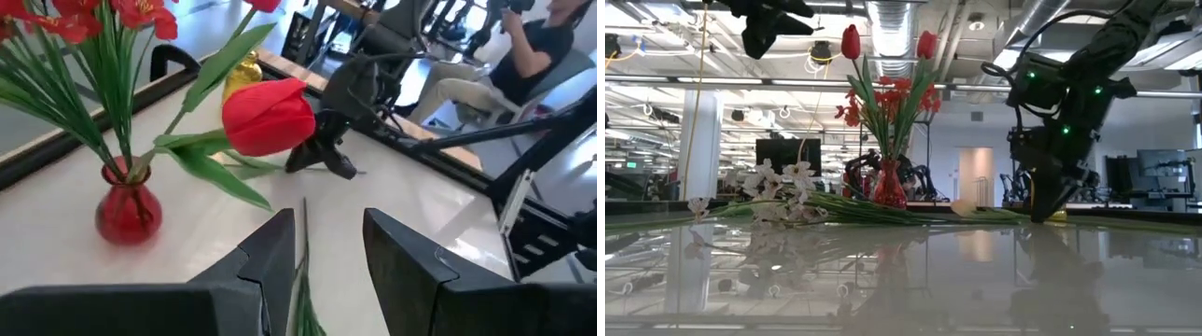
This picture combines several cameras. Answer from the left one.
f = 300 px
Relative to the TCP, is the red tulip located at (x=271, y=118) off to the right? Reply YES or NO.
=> NO
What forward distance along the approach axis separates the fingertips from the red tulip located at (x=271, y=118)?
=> around 3.9 cm
